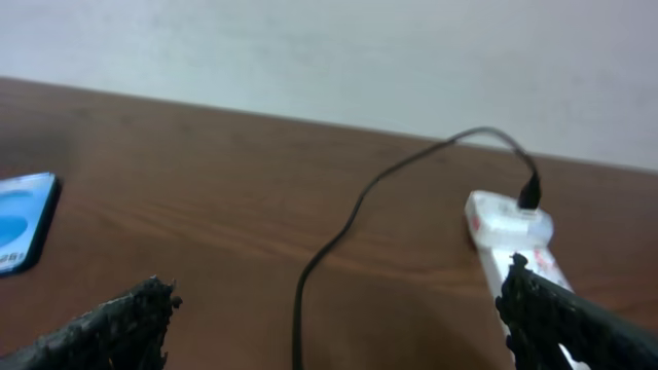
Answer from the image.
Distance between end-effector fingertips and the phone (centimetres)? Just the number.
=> 42.2
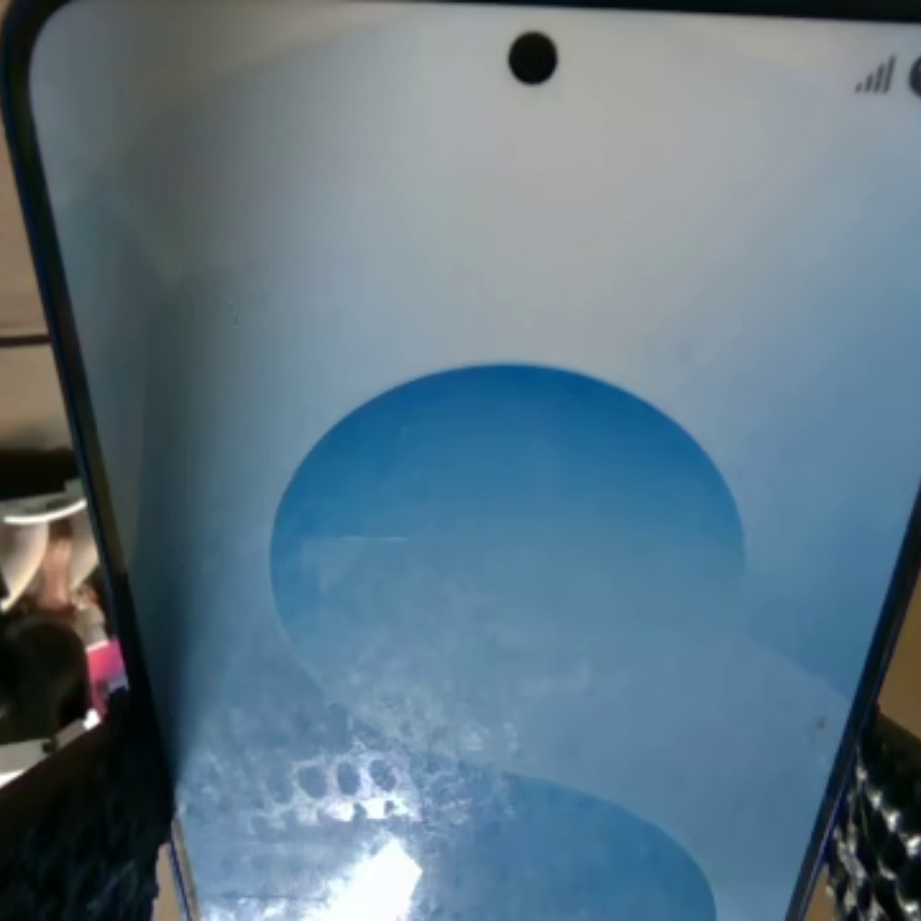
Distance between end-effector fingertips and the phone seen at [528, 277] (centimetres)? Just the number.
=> 5.6
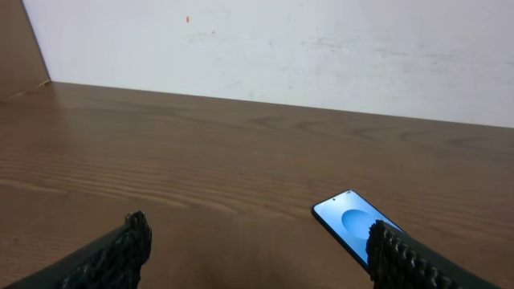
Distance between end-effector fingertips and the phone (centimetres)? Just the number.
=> 25.2
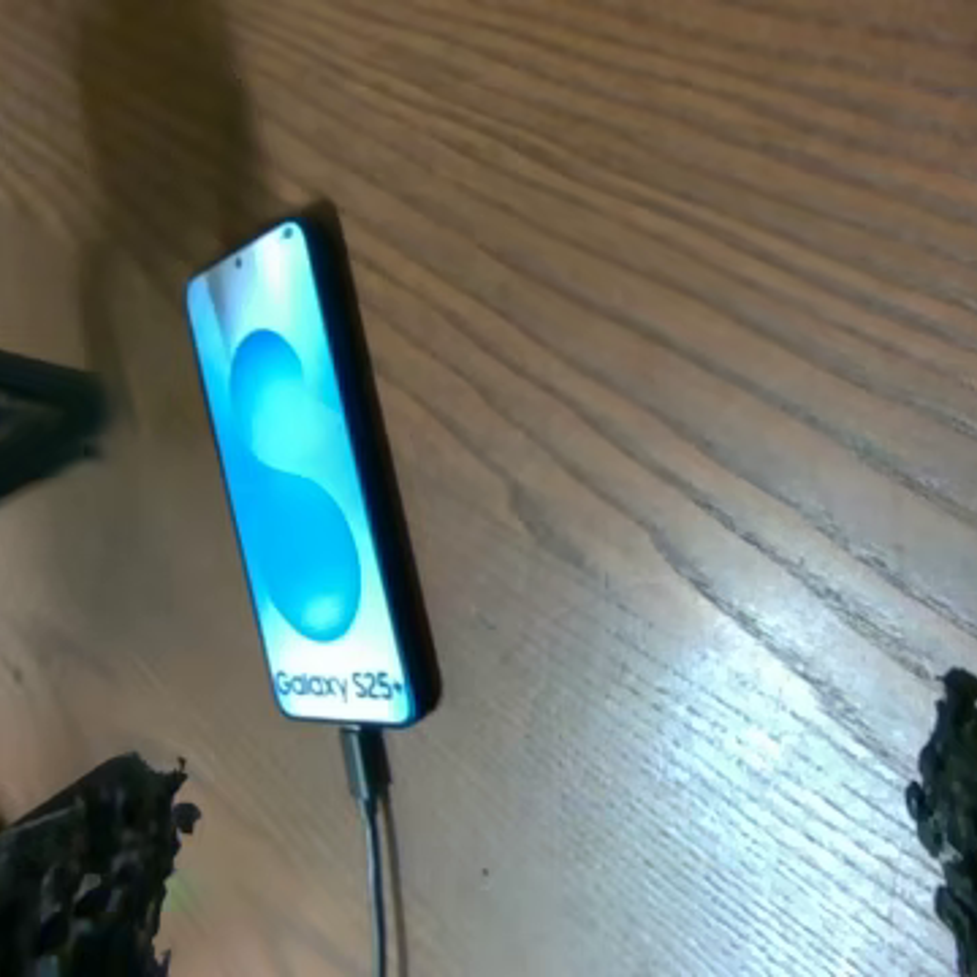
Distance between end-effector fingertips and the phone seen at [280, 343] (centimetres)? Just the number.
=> 20.4
